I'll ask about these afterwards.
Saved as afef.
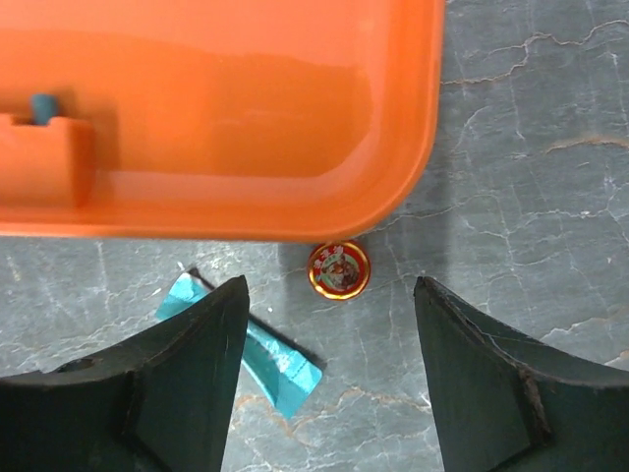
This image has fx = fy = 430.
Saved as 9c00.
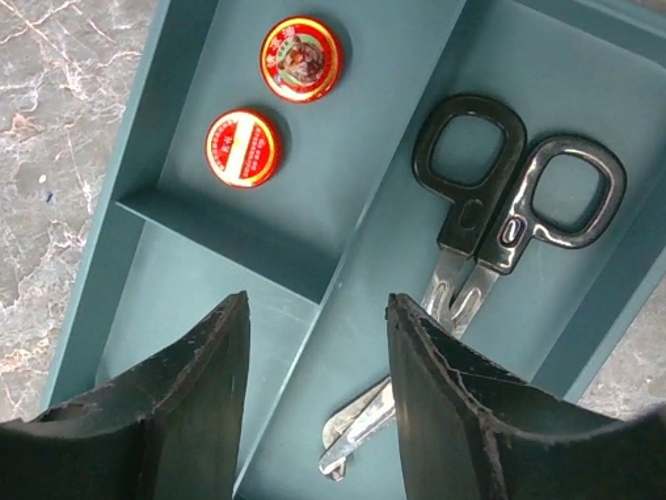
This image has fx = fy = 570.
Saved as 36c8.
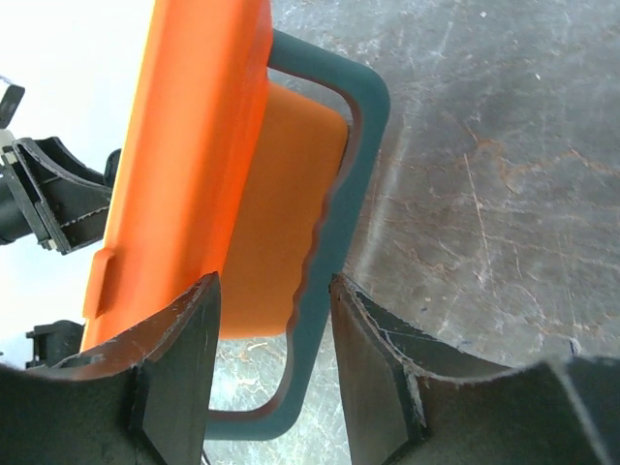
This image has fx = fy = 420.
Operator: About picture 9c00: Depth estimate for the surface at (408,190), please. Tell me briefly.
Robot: Close to 0.184 metres.
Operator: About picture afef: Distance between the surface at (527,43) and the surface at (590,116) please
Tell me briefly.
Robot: It's about 0.037 metres.
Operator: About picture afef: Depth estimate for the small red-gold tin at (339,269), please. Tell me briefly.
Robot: Roughly 0.171 metres.
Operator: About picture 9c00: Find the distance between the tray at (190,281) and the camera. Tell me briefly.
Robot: The camera is 0.209 metres from the tray at (190,281).
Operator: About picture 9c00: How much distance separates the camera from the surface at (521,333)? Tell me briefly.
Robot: 0.189 metres.
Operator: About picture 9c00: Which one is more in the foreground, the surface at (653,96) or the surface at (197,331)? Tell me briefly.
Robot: The nearer one is the surface at (197,331).
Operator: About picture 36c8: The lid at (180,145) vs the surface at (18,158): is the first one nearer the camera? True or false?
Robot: true
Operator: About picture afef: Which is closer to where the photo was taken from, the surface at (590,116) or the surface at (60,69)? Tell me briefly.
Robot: Closer: the surface at (60,69)
